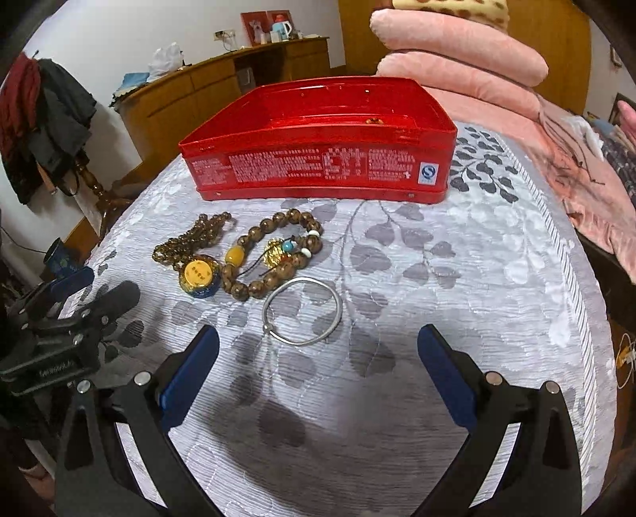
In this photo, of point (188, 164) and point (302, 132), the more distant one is point (188, 164).
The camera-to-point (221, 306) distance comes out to 0.15 meters.
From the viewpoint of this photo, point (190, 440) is 0.10 meters away.
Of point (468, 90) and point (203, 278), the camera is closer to point (203, 278).
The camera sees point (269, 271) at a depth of 0.16 meters.
